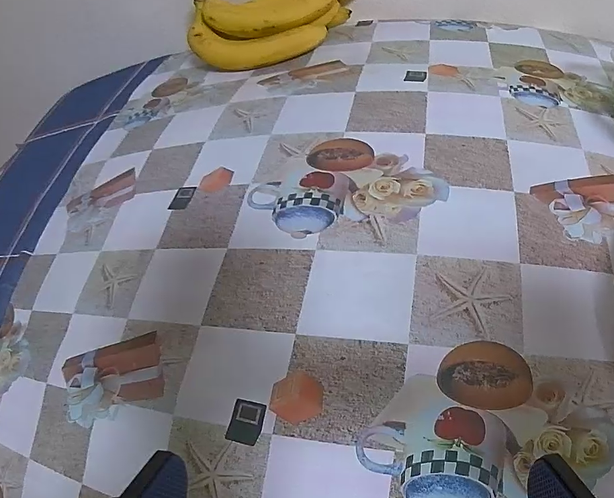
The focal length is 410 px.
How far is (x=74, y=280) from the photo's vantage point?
0.33 m

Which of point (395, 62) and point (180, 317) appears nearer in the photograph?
point (180, 317)

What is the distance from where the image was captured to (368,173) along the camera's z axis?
30.8 cm

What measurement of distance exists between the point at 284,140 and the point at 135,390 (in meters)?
0.23

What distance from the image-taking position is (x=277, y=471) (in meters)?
0.20

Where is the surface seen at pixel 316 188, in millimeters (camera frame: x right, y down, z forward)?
(6, -45, 310)

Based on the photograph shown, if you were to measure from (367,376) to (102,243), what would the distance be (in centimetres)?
26.5

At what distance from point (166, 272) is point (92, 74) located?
557 mm

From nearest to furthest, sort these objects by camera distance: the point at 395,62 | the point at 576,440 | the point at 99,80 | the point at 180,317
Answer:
the point at 576,440 < the point at 180,317 < the point at 395,62 < the point at 99,80

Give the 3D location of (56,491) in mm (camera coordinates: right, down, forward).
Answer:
(-186, 157, 216)

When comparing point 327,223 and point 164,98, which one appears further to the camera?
point 164,98

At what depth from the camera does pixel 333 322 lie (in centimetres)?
24.3

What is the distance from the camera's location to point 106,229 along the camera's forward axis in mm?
353

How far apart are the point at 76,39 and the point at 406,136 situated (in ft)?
2.04

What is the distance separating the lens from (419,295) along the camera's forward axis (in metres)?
0.24

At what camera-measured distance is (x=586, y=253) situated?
22.9 cm

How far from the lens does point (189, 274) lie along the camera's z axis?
29.3 centimetres

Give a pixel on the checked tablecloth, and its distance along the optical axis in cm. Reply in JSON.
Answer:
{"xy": [347, 290], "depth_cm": 25.3}
